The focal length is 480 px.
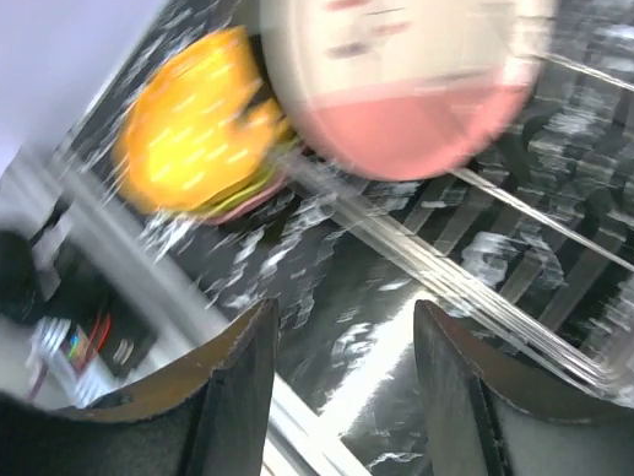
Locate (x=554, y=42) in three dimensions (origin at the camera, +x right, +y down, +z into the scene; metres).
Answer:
(0.193, -0.159, 0.376)

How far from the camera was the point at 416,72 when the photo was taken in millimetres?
309

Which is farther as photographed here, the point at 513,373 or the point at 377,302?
the point at 377,302

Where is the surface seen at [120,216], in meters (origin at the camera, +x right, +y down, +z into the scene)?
(-0.224, -0.024, 0.566)

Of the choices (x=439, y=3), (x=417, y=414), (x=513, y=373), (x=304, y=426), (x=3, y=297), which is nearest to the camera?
(x=513, y=373)

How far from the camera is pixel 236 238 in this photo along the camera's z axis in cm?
47.5

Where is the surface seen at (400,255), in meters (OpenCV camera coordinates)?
(0.068, 0.015, 0.388)

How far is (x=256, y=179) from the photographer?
1.400 feet

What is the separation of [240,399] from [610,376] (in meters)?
0.29

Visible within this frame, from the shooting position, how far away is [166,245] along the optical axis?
0.52 m

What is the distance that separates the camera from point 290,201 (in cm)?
45.7

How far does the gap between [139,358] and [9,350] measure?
219mm

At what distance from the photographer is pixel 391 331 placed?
1.227 ft

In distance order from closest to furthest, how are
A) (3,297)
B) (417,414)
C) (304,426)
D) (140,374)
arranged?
(417,414), (304,426), (3,297), (140,374)

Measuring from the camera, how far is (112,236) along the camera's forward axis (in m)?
0.56

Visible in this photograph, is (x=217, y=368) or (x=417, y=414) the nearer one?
(x=217, y=368)

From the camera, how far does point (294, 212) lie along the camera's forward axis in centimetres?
45.0

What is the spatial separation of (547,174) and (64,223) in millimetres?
550

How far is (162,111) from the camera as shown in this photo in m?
0.51

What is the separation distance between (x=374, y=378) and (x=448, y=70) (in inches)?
9.11

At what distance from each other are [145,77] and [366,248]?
0.39 meters

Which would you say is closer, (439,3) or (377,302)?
(439,3)

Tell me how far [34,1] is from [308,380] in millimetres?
588
